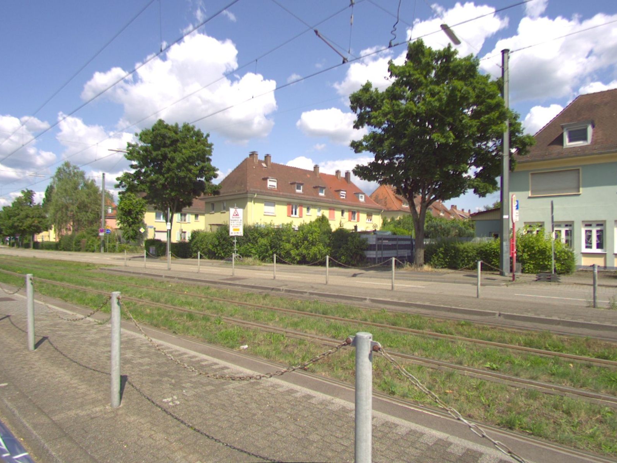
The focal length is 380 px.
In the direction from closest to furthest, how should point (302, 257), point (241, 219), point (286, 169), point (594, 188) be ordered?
point (594, 188)
point (302, 257)
point (241, 219)
point (286, 169)

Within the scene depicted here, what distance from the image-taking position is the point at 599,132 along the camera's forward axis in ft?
74.2

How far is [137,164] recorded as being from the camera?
111 ft

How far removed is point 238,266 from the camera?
2709cm

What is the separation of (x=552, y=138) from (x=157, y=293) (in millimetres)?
24407

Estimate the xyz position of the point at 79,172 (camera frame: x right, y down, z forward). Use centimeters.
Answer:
(-4215, -1059, 6914)

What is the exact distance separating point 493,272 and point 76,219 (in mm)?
66273

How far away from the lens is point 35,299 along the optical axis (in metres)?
10.3

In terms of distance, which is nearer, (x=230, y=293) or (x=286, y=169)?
(x=230, y=293)

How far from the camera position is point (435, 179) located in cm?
1885

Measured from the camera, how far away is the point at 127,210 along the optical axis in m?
50.3

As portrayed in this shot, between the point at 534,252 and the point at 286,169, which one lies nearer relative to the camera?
the point at 534,252

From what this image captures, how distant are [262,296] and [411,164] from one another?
11127 millimetres

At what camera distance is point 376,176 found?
71.2 ft

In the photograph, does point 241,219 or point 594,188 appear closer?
point 594,188

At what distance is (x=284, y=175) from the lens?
4711cm

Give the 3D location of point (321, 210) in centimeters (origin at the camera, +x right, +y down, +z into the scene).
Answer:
(158, -249, 4758)

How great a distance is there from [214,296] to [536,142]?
17.9 meters

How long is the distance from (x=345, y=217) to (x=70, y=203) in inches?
1865

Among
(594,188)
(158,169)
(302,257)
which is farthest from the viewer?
(158,169)

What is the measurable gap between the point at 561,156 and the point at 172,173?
27193 mm

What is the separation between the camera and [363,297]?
10235 mm

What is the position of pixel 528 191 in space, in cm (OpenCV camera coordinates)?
(1305, -229, 2342)
